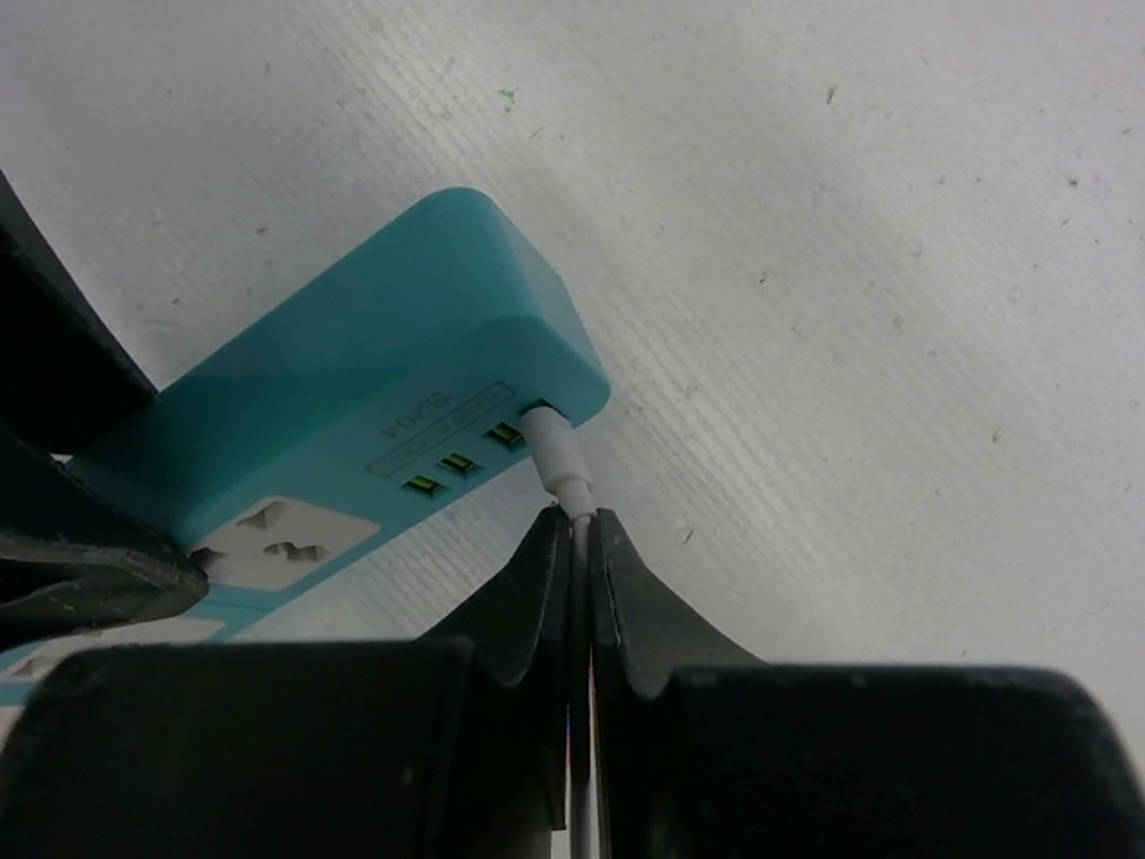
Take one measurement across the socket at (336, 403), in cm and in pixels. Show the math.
Real span ≈ 5.6 cm
Opposite edges: (270, 313), (423, 520)
Span in the image = √((423 − 270)² + (520 − 313)²) = 257 px
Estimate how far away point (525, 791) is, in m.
0.062
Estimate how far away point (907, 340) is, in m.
0.198
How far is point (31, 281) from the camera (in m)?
0.106
